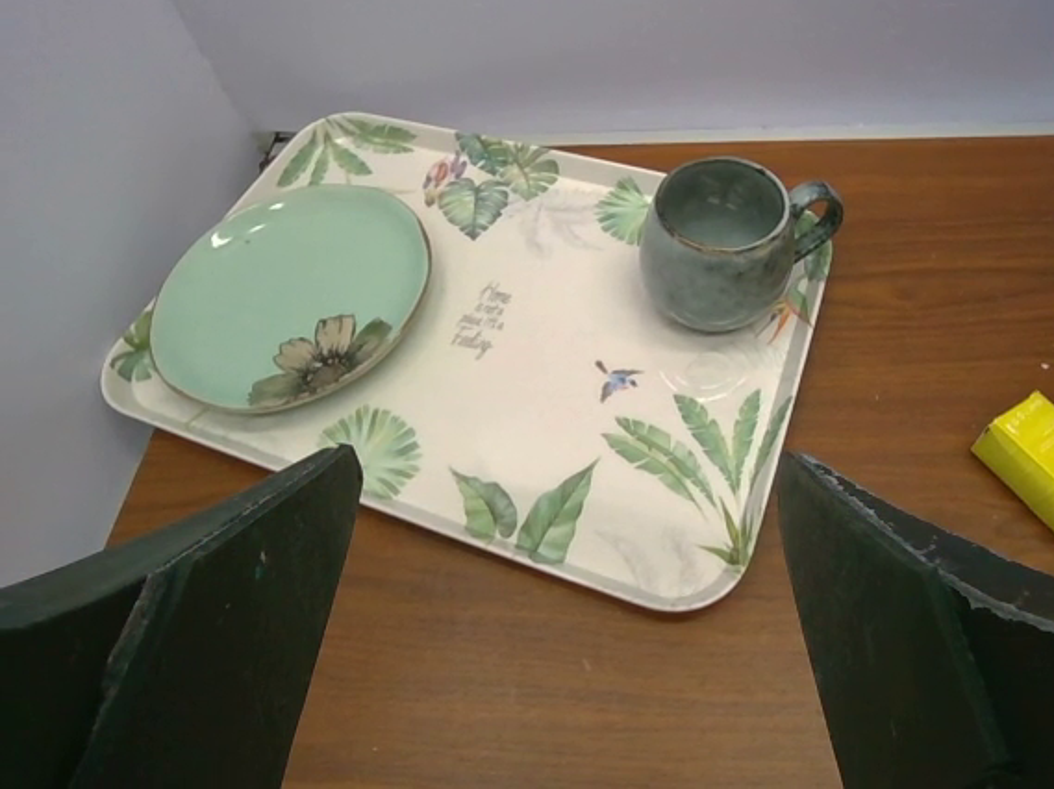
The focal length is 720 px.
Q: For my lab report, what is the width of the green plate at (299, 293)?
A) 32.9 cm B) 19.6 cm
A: B
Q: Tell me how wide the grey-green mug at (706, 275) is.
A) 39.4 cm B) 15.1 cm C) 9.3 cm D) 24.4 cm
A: C
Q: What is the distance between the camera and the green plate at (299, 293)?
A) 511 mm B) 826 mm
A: A
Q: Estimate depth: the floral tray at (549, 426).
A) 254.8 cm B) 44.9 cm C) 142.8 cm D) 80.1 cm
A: B
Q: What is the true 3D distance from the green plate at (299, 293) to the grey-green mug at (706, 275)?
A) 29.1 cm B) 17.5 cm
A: A
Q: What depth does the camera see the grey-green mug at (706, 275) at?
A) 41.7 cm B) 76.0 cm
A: A
